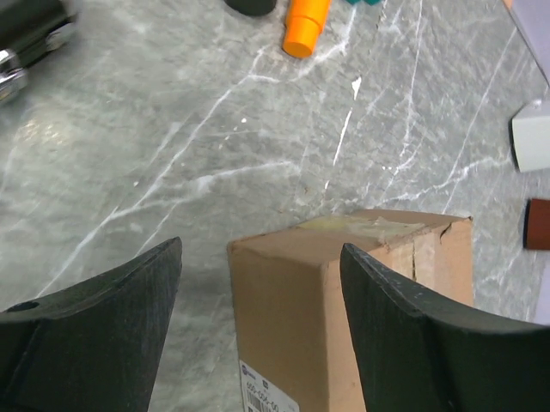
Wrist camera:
Quick one: depth of pixel (x=223, y=232)? Give it in centimetres. Answer: roughly 25.8 centimetres
What's the depth to pixel (x=294, y=191)? Give it in centimetres. Answer: roughly 29.4 centimetres
Find which of pixel (x=266, y=366) and pixel (x=400, y=172) lies farther from the camera. Answer: pixel (x=400, y=172)
